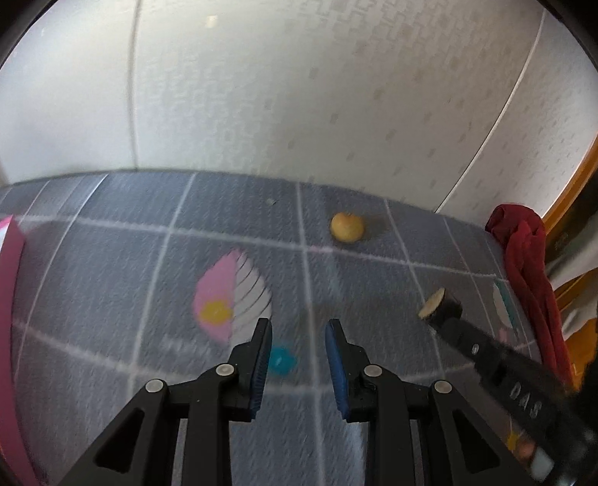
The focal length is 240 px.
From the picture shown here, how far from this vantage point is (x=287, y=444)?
0.091 m

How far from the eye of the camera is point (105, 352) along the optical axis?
0.303 ft

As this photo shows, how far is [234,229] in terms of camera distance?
0.181 metres

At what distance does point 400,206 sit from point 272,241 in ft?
0.594

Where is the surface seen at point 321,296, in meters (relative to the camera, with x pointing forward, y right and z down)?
(0.161, 0.016, 0.037)

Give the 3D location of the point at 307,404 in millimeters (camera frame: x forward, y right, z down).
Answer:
(109, 5, 90)

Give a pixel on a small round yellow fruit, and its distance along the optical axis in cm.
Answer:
(347, 227), 19.0 cm

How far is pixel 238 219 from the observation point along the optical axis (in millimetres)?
189

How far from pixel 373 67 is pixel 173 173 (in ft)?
0.715

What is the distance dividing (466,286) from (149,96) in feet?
1.253

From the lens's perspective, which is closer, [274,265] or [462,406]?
[462,406]

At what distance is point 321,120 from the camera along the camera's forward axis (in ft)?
0.666

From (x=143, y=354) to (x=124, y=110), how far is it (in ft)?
0.721

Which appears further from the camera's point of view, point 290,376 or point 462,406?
point 290,376

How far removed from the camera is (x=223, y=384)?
0.223 ft

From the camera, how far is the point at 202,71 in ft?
0.496

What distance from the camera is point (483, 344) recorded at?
0.090 metres

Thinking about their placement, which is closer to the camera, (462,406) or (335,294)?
(462,406)
